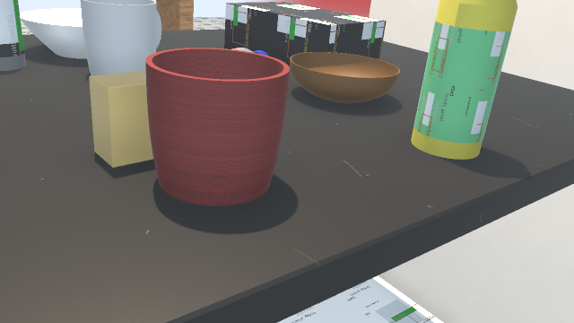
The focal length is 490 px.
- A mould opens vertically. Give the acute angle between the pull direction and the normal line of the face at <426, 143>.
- 90°
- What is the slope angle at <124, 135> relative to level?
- 90°
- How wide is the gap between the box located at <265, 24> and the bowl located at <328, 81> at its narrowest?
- 11 millimetres
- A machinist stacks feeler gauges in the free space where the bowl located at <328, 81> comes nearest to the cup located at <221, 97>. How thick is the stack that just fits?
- 163 millimetres
